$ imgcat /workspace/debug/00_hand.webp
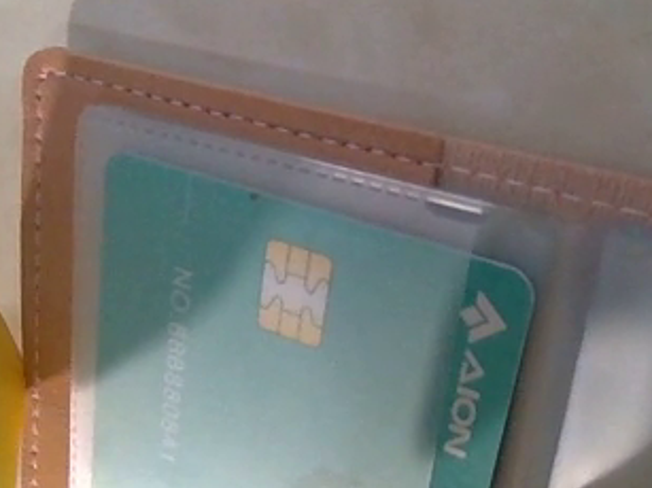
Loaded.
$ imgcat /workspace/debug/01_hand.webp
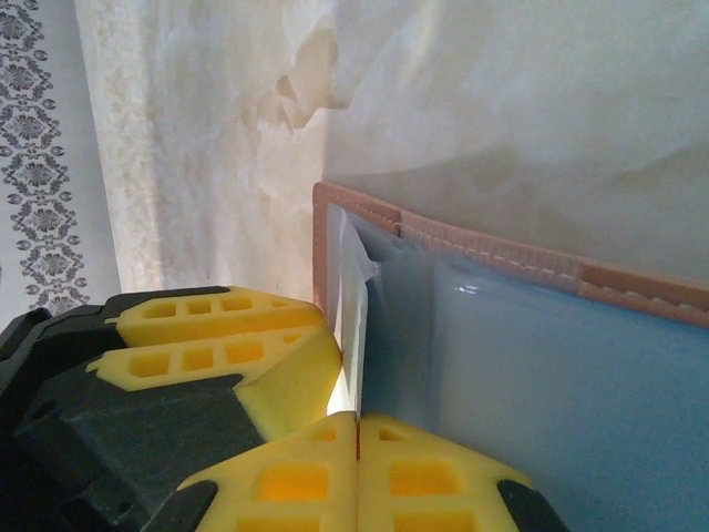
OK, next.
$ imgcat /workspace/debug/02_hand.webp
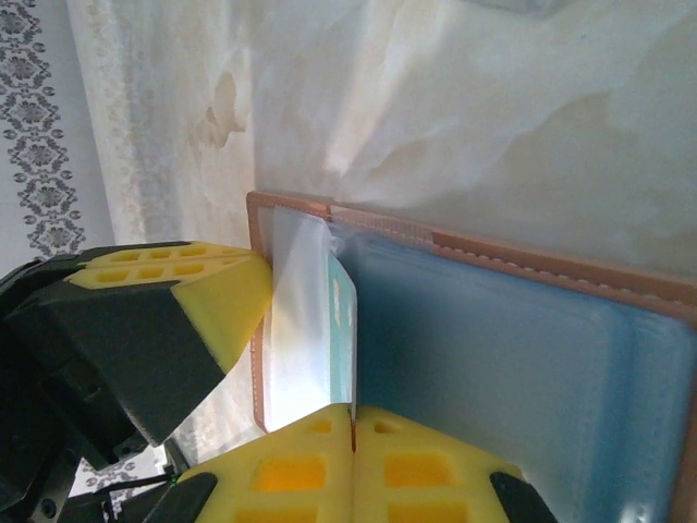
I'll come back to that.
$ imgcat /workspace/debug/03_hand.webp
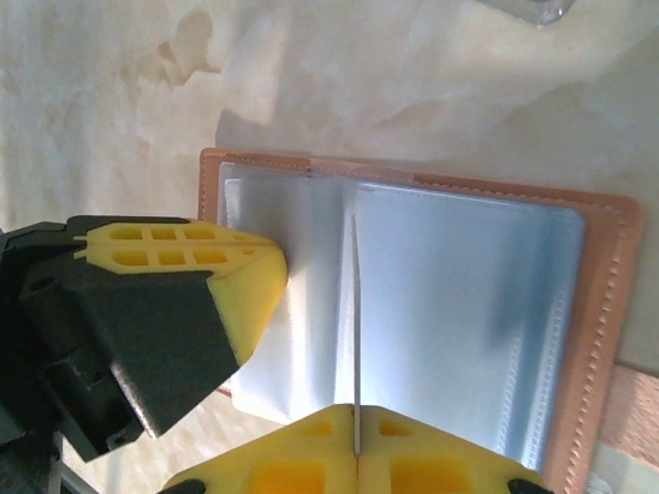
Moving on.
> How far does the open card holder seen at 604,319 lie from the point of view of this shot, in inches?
4.3
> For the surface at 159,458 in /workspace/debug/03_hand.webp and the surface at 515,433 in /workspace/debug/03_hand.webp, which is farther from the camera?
surface at 159,458 in /workspace/debug/03_hand.webp
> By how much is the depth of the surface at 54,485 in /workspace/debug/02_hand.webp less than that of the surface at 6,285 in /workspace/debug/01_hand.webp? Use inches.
16.8
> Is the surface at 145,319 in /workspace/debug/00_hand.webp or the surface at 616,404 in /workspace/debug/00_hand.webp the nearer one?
surface at 616,404 in /workspace/debug/00_hand.webp
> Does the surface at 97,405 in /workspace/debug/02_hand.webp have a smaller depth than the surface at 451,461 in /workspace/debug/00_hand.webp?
No
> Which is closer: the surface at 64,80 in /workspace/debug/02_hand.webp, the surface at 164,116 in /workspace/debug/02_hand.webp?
surface at 164,116 in /workspace/debug/02_hand.webp
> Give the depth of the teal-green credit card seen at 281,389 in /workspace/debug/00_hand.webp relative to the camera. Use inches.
4.0
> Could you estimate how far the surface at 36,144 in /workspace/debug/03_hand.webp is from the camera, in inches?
12.7
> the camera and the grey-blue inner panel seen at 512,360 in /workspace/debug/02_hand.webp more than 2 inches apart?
Yes
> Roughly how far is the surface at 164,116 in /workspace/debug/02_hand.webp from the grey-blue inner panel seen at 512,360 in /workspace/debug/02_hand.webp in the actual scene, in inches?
10.2
